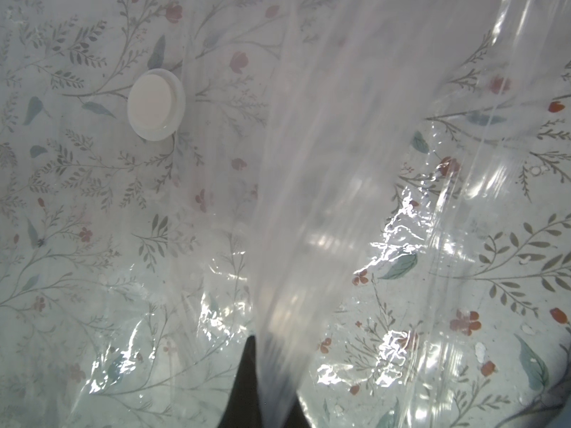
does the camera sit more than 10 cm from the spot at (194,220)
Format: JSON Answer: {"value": true}
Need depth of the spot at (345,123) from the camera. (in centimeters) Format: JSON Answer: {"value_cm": 17.0}
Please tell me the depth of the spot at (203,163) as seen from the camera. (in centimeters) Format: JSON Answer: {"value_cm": 19.2}
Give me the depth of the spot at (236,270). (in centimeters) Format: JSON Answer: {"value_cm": 18.9}
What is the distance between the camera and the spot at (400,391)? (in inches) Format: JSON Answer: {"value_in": 6.6}
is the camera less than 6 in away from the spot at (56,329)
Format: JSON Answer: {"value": false}
